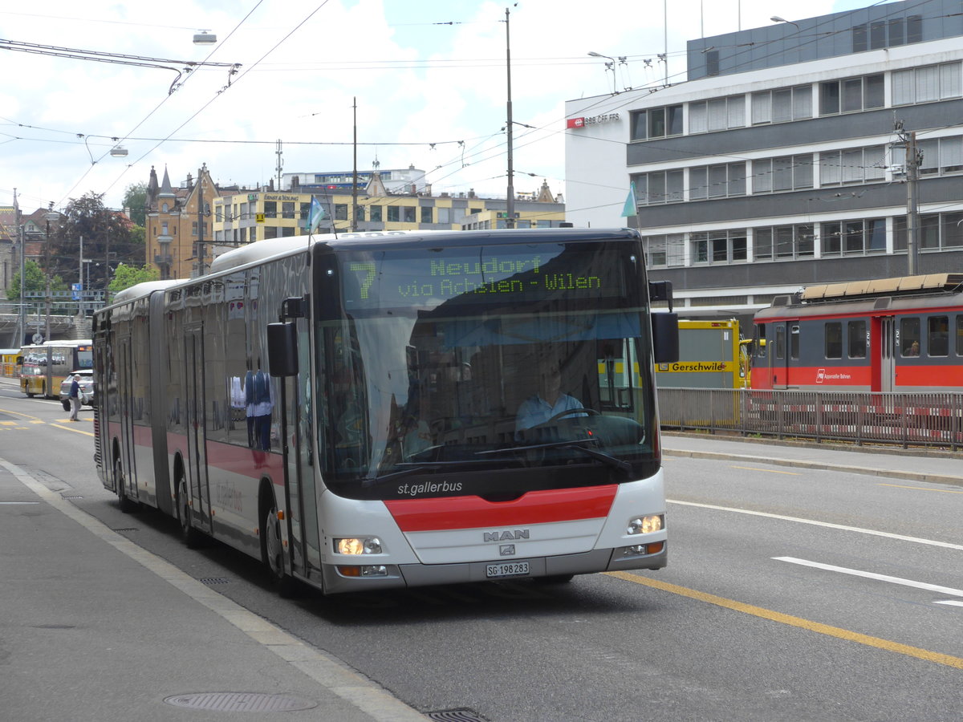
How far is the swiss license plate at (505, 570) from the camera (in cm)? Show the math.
Edges: (486, 572), (529, 568)
Actual size ≈ 30.3 cm
Size in pixels = sqrt((529 - 486)^2 + (572 - 568)^2) = 43 px
Focal length ≈ 2500 px
Depth = focal length * actual size / size in pixels = 2500 * 30.3 / 43 = 1761.6 cm
